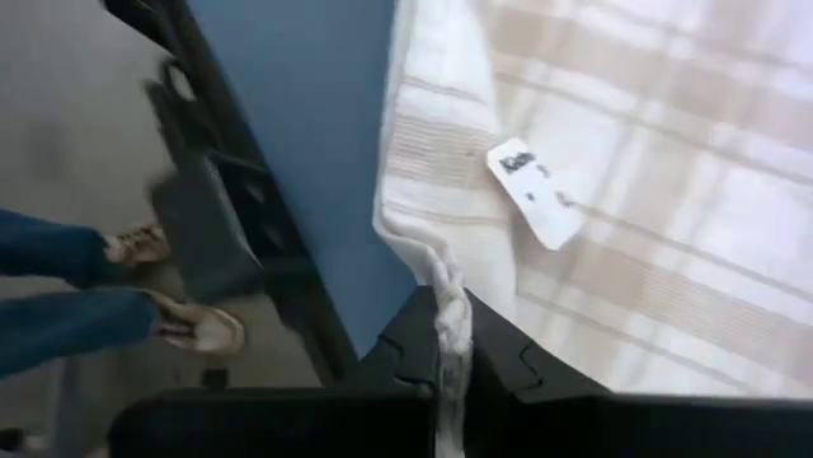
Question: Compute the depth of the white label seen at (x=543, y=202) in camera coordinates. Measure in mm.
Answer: Approximately 154 mm

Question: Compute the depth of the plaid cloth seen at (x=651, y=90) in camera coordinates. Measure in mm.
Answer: Approximately 162 mm

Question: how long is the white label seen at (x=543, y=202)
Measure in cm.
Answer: Approximately 4.4 cm

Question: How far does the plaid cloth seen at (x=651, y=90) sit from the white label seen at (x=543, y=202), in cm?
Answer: Approximately 6.5 cm

